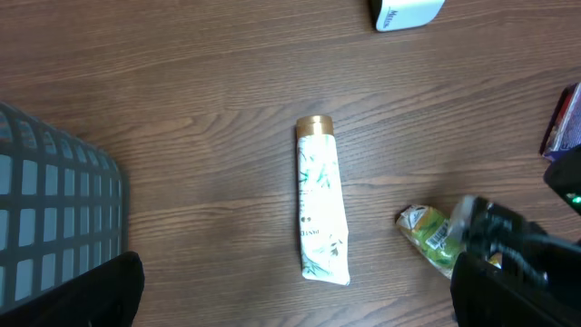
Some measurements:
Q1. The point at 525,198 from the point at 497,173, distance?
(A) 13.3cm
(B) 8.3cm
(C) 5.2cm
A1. (C) 5.2cm

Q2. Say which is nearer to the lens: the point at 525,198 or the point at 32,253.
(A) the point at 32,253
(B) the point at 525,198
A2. (A) the point at 32,253

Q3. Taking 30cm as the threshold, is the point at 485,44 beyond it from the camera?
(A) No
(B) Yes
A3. (B) Yes

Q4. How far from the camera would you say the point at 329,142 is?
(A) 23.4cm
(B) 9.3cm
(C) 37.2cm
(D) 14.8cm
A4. (C) 37.2cm

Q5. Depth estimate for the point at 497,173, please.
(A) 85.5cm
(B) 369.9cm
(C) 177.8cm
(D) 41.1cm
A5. (D) 41.1cm

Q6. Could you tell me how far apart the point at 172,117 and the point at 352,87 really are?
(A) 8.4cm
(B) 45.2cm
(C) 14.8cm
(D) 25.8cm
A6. (D) 25.8cm

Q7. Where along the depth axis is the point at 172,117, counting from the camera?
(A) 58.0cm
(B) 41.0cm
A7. (B) 41.0cm

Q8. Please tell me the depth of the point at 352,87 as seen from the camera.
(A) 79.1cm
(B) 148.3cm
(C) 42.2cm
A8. (C) 42.2cm

